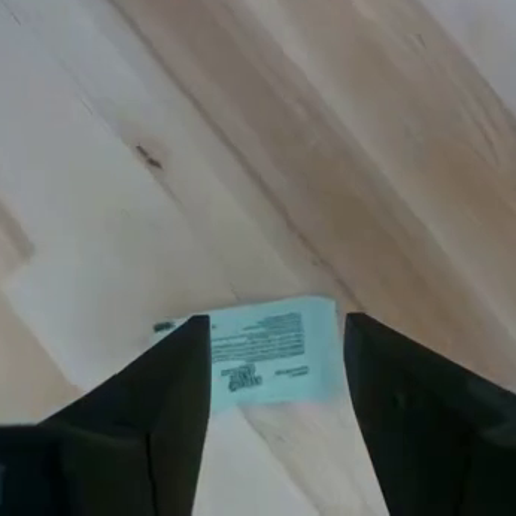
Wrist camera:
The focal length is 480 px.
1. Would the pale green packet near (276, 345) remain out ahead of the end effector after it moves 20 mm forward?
yes
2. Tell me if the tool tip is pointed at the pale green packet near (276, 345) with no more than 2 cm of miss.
no
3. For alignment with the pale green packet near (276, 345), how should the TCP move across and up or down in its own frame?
right by 2 mm; down by 30 mm
